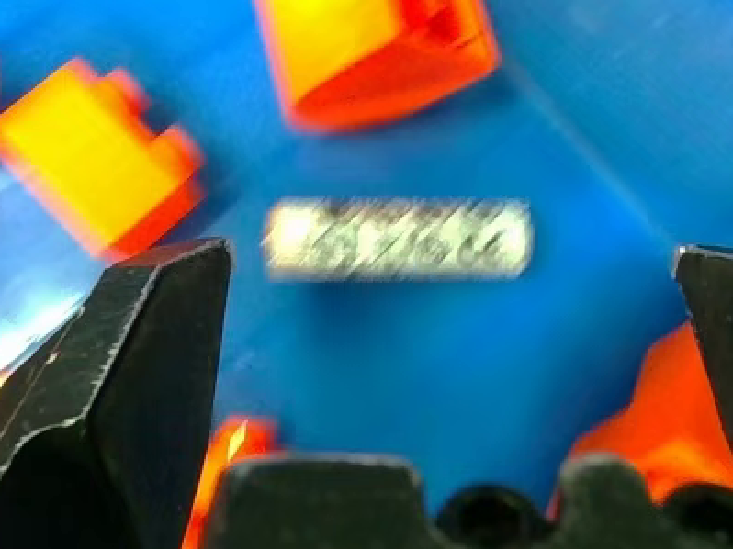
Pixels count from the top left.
What's the range from the camera to the batteries at [397, 239] (meters)?
0.13 m
Of the point at [50, 375] and the point at [0, 235], which has the smaller depth?
the point at [50, 375]
From the camera, how far is the point at [401, 136] (meters)?
0.15 m
What distance is the point at [577, 87] from the camera at (meters)?
0.14 m
Let me know the depth of the point at [50, 252]. I need it in meters.
0.14 m
Depth of the point at [664, 188] from the viewer (meters)?
0.14 m
Say whether the point at [489, 344] is located less than 0.06 m from the camera that shot this. Answer yes or no.
no
